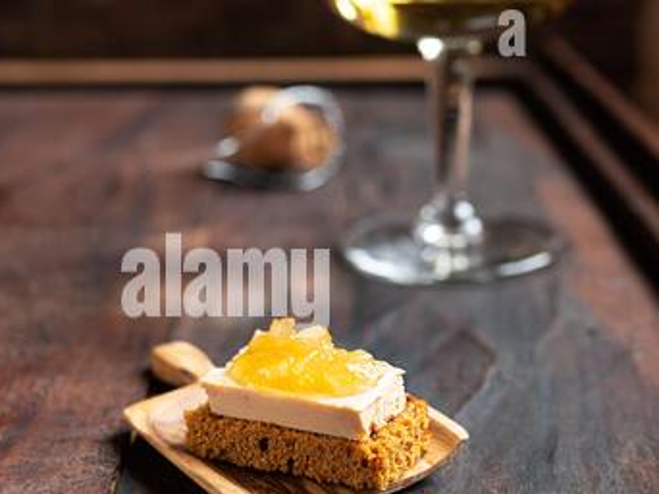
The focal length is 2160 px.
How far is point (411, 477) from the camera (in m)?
0.503
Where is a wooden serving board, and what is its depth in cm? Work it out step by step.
Pixel: (247, 481)
Edges: (124, 411), (424, 477)
Size in the image = √((424 − 124)² + (477 − 411)²) = 307 px
Real size ≈ 7.2 cm
Distance = focal length × real size ÷ size in the image = 2160 × 7.2 ÷ 307 = 50.7 cm
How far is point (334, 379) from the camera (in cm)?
50.2
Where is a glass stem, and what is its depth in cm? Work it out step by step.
Pixel: (449, 149)
Edges: (448, 41), (449, 249)
Size in the image = √((449 − 448)² + (249 − 41)²) = 208 px
Real size ≈ 6.3 cm
Distance = focal length × real size ÷ size in the image = 2160 × 6.3 ÷ 208 = 65.4 cm
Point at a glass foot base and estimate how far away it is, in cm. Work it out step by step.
Pixel: (449, 265)
Edges: (343, 253), (559, 249)
Size in the image = √((559 − 343)² + (253 − 249)²) = 216 px
Real size ≈ 6.5 cm
Distance = focal length × real size ÷ size in the image = 2160 × 6.5 ÷ 216 = 65.0 cm
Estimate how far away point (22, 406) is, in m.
0.559
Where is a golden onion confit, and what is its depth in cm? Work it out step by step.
Pixel: (303, 363)
Edges: (232, 359), (380, 373)
Size in the image = √((380 − 232)² + (373 − 359)²) = 149 px
Real size ≈ 3.5 cm
Distance = focal length × real size ÷ size in the image = 2160 × 3.5 ÷ 149 = 50.7 cm
